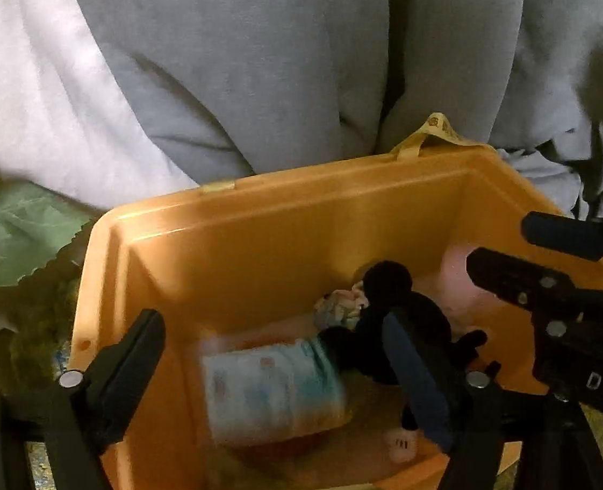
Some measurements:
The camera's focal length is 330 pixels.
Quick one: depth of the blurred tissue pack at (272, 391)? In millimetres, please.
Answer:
176 millimetres
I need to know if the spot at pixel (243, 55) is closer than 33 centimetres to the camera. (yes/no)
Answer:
yes
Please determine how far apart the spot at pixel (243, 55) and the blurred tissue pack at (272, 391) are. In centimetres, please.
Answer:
19 centimetres
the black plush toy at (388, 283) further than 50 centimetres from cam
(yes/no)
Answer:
no
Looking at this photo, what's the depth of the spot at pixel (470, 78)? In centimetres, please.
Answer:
20 centimetres
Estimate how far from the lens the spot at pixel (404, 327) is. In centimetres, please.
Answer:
10 centimetres
